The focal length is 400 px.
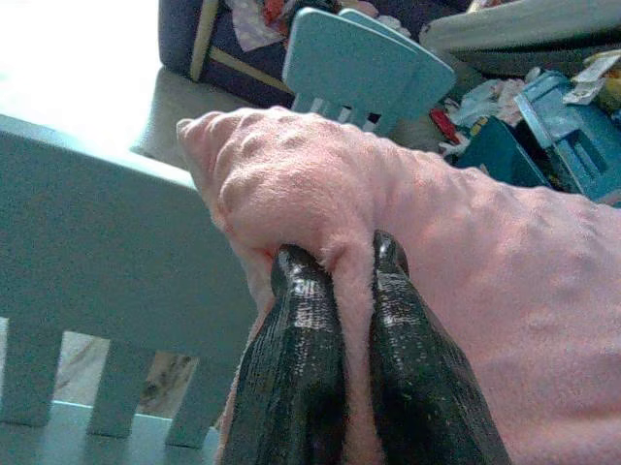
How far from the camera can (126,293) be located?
37.1cm

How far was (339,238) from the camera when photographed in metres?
0.078

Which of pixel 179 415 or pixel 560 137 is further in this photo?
pixel 560 137

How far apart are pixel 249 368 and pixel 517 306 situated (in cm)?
8.9

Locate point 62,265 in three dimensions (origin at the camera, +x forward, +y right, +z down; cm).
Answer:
(34.8, -22.4, 3.0)

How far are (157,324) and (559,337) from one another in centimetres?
37.2

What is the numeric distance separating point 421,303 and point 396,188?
0.068m

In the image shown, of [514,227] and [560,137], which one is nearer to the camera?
[514,227]

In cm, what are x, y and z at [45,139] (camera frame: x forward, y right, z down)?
(29.1, -20.0, -6.8)

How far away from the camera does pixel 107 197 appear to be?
0.316 metres

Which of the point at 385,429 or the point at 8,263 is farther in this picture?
the point at 8,263

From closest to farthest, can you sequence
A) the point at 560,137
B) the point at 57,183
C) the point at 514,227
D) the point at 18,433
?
the point at 514,227, the point at 57,183, the point at 18,433, the point at 560,137

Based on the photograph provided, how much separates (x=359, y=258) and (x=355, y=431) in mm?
30

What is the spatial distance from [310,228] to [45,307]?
396mm

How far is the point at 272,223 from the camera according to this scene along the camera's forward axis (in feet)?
0.297

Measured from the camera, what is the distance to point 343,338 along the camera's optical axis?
66mm

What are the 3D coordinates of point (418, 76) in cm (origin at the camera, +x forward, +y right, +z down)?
(110.7, 28.4, -43.4)

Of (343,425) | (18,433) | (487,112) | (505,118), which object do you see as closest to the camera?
(343,425)

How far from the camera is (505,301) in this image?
0.391ft

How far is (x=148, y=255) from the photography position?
0.348 m

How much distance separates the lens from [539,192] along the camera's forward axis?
7.70 inches

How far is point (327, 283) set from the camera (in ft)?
0.243
